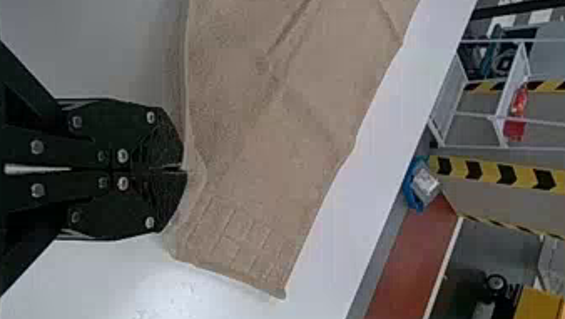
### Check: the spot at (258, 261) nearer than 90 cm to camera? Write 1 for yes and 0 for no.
1

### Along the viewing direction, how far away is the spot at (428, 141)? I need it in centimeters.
232.0 cm.

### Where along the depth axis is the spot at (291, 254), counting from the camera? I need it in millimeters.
434 mm.

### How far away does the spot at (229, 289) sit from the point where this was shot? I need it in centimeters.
38.6 cm.

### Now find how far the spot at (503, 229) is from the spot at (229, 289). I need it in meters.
4.277 m.

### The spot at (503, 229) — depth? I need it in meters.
3.801 m.

